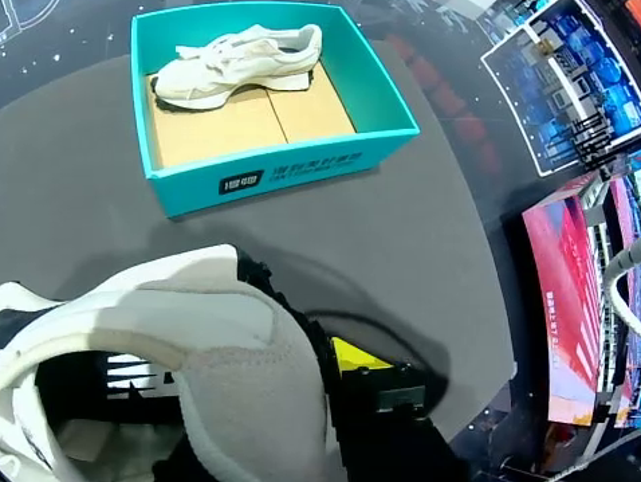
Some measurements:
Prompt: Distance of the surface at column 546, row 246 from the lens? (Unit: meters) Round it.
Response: Depth: 1.54 meters.

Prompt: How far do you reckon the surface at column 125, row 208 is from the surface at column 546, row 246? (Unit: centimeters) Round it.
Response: Looks like 224 centimeters.

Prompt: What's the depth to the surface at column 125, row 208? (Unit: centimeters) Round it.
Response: The depth is 34 centimeters.

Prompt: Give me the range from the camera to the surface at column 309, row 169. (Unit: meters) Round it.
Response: Roughly 0.39 meters from the viewpoint.

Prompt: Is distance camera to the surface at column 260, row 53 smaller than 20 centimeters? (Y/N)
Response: N

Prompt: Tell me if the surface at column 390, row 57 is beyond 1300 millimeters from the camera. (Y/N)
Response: N

